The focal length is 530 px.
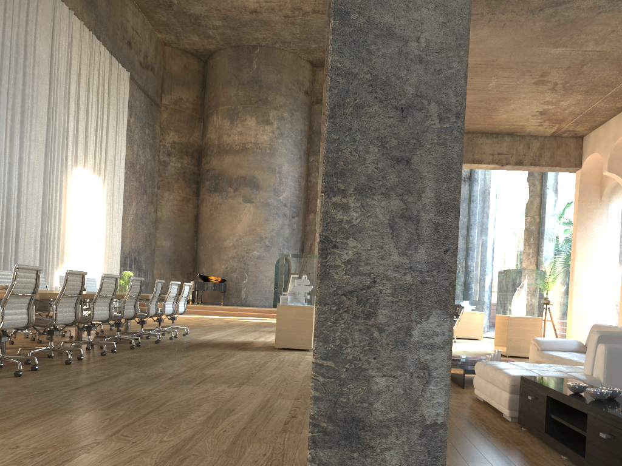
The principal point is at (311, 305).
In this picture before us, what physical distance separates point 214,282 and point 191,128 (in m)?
7.41

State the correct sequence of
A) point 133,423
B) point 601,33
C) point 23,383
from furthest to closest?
point 601,33 > point 23,383 > point 133,423

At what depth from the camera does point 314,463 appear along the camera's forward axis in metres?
1.73

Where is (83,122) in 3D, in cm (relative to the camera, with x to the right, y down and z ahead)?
(-693, -557, 1626)

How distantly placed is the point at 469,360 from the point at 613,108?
452cm

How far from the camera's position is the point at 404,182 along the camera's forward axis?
67.3 inches

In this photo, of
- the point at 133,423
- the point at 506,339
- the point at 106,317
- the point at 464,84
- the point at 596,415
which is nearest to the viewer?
the point at 464,84

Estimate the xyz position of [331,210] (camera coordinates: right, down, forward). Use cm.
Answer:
(7, -30, 172)

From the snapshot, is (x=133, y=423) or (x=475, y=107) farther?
(x=475, y=107)

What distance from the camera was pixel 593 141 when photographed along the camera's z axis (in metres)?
8.78

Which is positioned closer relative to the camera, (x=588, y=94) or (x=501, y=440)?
(x=501, y=440)

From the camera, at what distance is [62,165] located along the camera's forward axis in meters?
15.1

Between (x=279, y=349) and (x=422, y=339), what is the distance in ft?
22.7

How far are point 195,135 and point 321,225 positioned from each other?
2455 centimetres

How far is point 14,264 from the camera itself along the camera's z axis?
1320 cm

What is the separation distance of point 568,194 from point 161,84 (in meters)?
28.8

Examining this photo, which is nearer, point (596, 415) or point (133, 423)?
point (596, 415)

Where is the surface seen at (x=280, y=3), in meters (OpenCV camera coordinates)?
(-1.10, -11.03, 19.49)

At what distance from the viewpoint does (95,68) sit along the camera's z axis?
1681 centimetres

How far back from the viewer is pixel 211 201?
2361 centimetres

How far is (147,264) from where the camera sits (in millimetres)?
22647

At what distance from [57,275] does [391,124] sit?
15.4 m

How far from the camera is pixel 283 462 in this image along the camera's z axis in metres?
2.74
